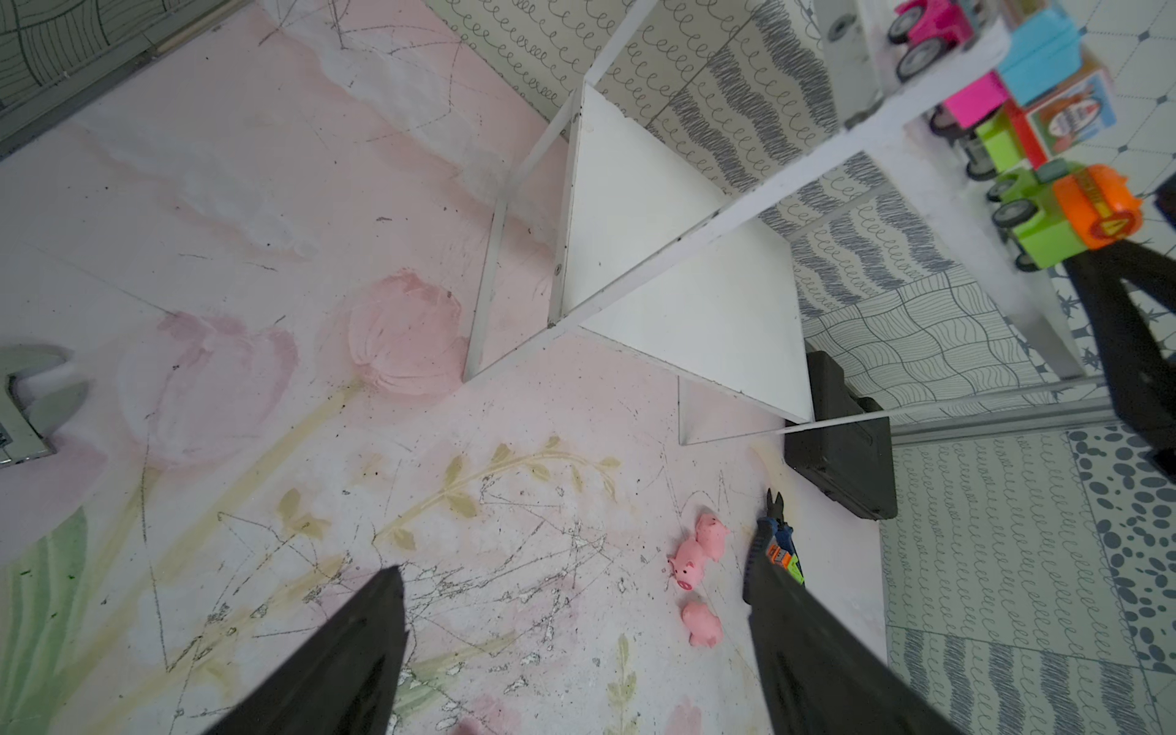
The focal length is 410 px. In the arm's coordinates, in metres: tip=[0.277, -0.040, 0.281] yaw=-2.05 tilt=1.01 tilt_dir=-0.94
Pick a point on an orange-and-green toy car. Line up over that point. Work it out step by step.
Orange-and-green toy car: pixel (1063, 215)
Where the gripper would land: (363, 558)
Error right in the image ≈ 0.178 m
Error up in the image ≈ 0.123 m
Image right, in the arm's axes = (cos(yaw), sin(yaw)) = (cos(-2.05), sin(-2.05)) = (-0.461, -0.887)
Image up, in the arm's axes = (-sin(yaw), cos(yaw)) = (0.887, -0.461)
Move = error right × image right + error up × image up = 0.178 × (-0.461, -0.887) + 0.123 × (0.887, -0.461) = (0.027, -0.215) m
Goal = tip + move = (0.277, -0.040) + (0.027, -0.215) = (0.304, -0.255) m
Length of the move = √(0.027² + (-0.215)²) = 0.217 m
Already lined up (within 0.02 m)? 0.217 ≥ 0.02, so no
